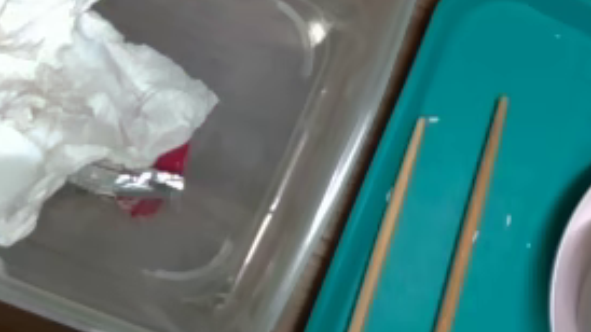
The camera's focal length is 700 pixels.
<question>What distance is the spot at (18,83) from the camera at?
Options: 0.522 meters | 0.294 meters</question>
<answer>0.294 meters</answer>
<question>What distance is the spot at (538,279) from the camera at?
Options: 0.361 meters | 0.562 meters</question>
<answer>0.361 meters</answer>
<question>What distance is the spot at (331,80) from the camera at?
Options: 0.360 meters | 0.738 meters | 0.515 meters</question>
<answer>0.360 meters</answer>
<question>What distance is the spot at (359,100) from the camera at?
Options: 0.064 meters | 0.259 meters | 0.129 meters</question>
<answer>0.259 meters</answer>
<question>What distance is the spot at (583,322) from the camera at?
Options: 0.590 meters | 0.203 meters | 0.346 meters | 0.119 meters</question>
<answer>0.346 meters</answer>
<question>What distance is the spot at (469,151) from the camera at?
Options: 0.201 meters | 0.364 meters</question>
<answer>0.364 meters</answer>
